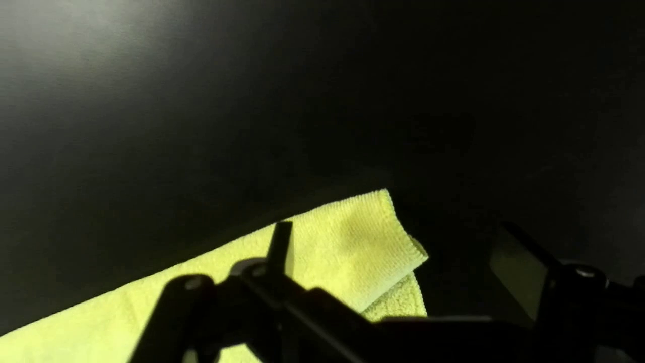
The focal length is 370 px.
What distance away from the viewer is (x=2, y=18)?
197mm

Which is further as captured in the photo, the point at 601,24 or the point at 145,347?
the point at 601,24

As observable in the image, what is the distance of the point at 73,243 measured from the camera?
0.247 metres

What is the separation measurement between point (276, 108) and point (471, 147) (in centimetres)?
10.1

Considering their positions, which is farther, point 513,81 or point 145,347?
point 513,81

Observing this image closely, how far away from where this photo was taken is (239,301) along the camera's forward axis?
111mm

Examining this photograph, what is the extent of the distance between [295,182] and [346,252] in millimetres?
48

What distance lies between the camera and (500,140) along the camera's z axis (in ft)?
0.599

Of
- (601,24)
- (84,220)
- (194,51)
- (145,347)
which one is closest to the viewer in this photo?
(145,347)

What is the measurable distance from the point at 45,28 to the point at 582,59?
0.867ft

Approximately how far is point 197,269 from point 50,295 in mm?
127

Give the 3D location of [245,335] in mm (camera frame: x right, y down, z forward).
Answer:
(-25, 47, 115)

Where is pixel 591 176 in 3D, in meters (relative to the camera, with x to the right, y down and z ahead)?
(0.131, -0.004, 0.183)

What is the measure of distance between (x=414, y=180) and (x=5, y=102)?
23.9 centimetres

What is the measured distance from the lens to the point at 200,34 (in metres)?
0.184

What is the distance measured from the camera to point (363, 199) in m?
0.200

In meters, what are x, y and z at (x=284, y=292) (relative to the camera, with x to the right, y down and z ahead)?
(-0.011, 0.030, 0.100)

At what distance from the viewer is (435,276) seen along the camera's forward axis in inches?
8.53

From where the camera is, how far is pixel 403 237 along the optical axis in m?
0.196

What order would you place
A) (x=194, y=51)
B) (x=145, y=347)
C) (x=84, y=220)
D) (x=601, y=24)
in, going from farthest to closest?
(x=84, y=220)
(x=194, y=51)
(x=601, y=24)
(x=145, y=347)

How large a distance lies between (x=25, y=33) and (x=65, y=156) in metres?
0.069

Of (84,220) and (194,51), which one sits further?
(84,220)

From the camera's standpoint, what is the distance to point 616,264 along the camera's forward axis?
19.9 centimetres
